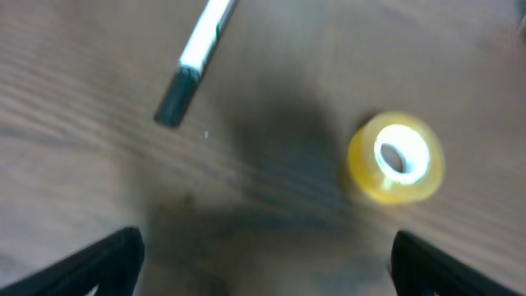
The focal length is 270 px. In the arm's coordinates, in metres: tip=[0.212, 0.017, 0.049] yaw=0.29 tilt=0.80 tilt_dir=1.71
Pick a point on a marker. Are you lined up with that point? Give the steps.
Marker: pixel (216, 13)
Spot straight below the gripper: (246, 242)
Gap right in the picture ≈ -0.026 m
Gap up in the picture ≈ 0.151 m
Picture right, in the arm's axes = (cos(yaw), sin(yaw)) = (cos(0.29), sin(0.29)) = (0.958, 0.286)
Picture up, in the arm's axes = (-sin(yaw), cos(yaw)) = (-0.286, 0.958)
Move = gap right × picture right + gap up × picture up = -0.026 × (0.958, 0.286) + 0.151 × (-0.286, 0.958) = (-0.068, 0.137) m
Target = tip + move = (0.212, 0.017) + (-0.068, 0.137) = (0.144, 0.154) m
Length of the move = √((-0.068)² + 0.137²) = 0.153 m
Lined up (within 0.02 m)? 0.153 ≥ 0.02, so no
